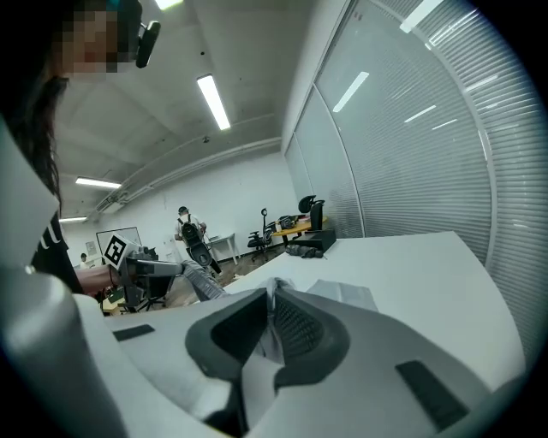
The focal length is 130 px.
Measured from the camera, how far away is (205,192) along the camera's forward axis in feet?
10.531

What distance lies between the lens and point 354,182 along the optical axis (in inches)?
45.03

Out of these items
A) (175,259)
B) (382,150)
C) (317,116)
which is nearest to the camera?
(382,150)

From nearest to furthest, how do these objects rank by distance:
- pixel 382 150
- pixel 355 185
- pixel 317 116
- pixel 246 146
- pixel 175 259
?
pixel 382 150
pixel 355 185
pixel 317 116
pixel 246 146
pixel 175 259

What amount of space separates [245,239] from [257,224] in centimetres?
49.9

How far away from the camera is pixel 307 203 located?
1.240 m

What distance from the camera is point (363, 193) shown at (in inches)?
42.45

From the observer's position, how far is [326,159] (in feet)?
4.902

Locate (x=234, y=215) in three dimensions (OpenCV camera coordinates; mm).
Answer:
(-1045, -176, 3286)

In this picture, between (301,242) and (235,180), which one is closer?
(301,242)

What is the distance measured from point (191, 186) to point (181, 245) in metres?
1.675

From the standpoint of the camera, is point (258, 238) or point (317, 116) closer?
point (317, 116)

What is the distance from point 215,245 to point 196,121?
322.8 cm

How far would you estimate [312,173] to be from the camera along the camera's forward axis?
6.632ft

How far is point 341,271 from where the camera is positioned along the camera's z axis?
1.534ft

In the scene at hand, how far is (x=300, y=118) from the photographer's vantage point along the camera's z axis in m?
1.702

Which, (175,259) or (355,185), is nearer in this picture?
(355,185)

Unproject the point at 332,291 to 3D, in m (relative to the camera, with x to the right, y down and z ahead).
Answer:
(0.185, 0.221, 0.363)

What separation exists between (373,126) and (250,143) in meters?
2.734

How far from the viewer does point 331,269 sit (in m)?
0.506

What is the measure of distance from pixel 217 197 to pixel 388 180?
11.250 feet

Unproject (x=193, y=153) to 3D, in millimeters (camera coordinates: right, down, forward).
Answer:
(-2217, -1892, 2999)

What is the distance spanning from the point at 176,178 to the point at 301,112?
134.67 inches
